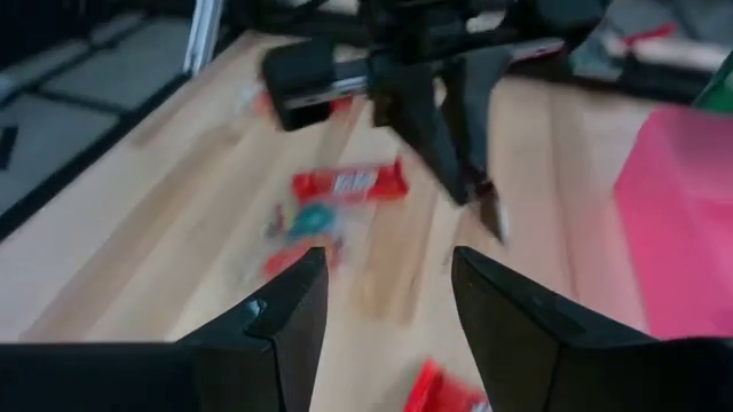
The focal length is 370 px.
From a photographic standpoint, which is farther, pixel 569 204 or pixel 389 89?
pixel 569 204

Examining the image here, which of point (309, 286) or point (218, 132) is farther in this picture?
point (218, 132)

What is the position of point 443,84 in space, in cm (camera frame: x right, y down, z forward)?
(4.5, -6.8, 21.1)

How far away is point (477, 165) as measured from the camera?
19.1 cm

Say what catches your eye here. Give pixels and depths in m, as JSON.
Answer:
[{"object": "candy", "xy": [491, 215], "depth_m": 0.189}, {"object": "red bar", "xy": [348, 182], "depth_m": 0.286}]

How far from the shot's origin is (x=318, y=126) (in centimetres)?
34.8

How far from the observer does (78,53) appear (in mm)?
2149

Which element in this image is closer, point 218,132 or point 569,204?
point 569,204

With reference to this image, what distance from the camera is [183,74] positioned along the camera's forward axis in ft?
1.31

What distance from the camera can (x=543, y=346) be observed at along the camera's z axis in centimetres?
6.4

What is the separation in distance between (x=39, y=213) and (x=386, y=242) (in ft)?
0.81

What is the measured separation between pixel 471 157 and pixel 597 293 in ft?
0.45

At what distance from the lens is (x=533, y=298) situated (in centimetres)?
7.3

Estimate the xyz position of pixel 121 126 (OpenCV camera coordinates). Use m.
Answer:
(-0.220, -0.070, 0.334)

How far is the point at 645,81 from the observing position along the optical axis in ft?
1.31

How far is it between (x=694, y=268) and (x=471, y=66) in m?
0.16

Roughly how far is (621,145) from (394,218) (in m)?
0.24

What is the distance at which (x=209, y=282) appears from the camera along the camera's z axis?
0.23 metres
